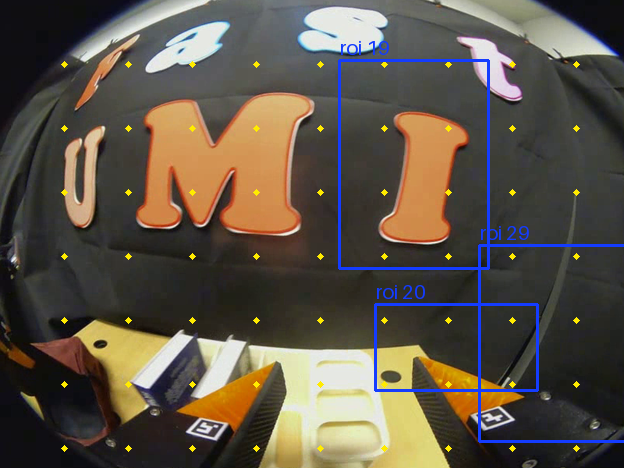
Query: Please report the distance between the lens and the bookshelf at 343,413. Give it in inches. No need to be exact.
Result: about 10 inches
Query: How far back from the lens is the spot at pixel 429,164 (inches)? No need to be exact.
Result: about 18 inches
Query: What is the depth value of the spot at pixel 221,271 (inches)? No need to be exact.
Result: about 20 inches
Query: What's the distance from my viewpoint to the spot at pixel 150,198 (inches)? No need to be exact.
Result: about 18 inches
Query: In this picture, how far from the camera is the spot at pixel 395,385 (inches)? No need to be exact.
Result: about 18 inches
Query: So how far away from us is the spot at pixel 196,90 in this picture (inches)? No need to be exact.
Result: about 16 inches
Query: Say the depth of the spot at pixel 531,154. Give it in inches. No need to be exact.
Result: about 18 inches
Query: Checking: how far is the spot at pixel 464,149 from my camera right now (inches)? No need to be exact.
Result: about 18 inches
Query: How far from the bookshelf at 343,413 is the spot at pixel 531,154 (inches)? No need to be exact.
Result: about 31 inches
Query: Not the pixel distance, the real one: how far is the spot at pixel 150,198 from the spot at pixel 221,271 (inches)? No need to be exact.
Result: about 9 inches
